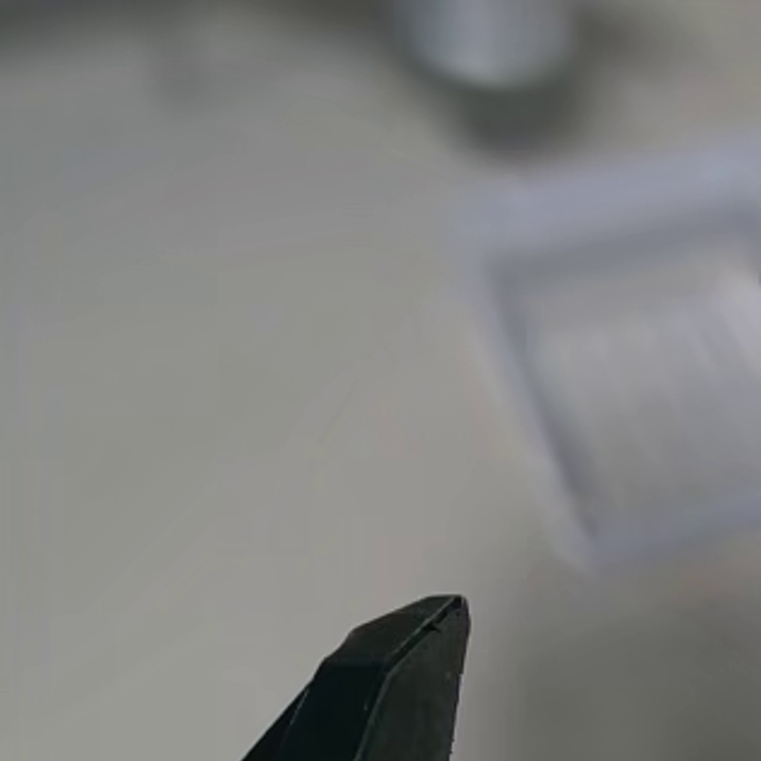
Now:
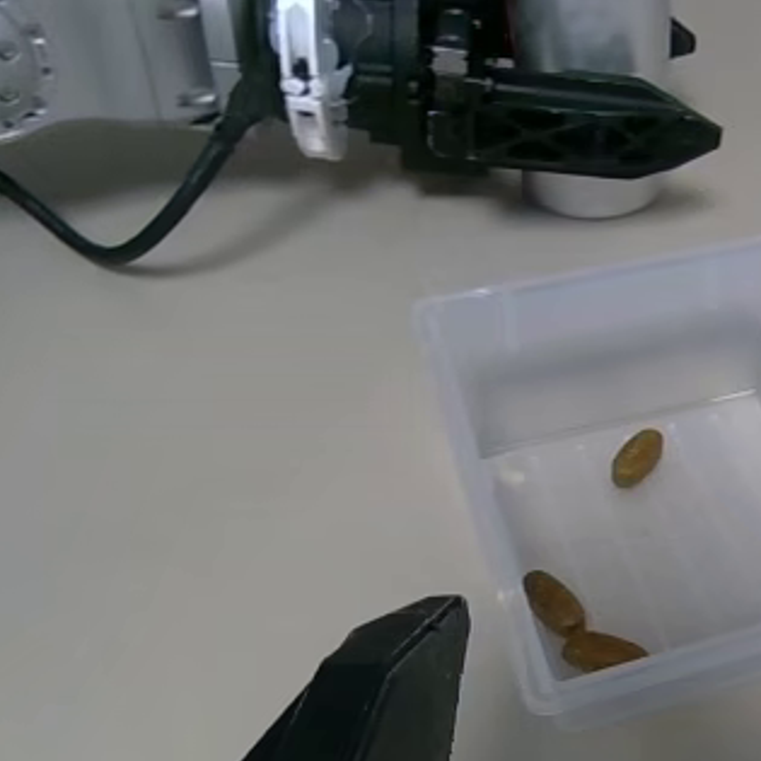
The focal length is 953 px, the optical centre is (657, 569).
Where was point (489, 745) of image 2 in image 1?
[531, 591]
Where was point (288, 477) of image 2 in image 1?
[335, 364]
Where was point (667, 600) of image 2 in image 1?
[679, 464]
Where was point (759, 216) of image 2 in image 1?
[756, 96]
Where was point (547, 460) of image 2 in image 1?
[566, 341]
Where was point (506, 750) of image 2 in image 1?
[545, 595]
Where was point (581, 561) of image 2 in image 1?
[601, 432]
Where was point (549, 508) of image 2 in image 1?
[571, 385]
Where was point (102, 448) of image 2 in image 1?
[164, 343]
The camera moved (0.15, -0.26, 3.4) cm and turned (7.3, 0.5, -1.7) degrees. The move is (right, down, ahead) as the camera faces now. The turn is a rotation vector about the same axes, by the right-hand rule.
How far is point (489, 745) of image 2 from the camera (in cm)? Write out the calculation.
Match in image 1: (531, 591)
Lens distortion: small
Corrected for the turn = (531, 591) rotated by (-7.3, -0.5, 1.7) degrees = (519, 710)
Shift in y = 710 - 745 = -35 px
Pixels from centre = 710 - 569 = 141 px
Depth = (focal length * move down - pixels from centre * move ahead) / shift = (953 * (-0.26) - 141 * 3.4) / (-35) = (-247.78 - 479.4) / (-35) = -727.18 / (-35) = 20.8 cm
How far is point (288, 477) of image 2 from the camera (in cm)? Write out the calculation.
Match in image 1: (335, 364)
Lens distortion: small
Corrected for the turn = (335, 364) rotated by (-7.3, -0.5, 1.7) degrees = (336, 479)
Shift in x = 336 - 288 = 48 px
Pixels from centre = 336 - 657 = -321 px
Depth = (focal length * move right - pixels from centre * move ahead) / shift = (953 * 0.15 - (-321) * 3.4) / 48 = (142.95 - (-1091.4)) / 48 = 1234.35 / 48 = 25.7 cm
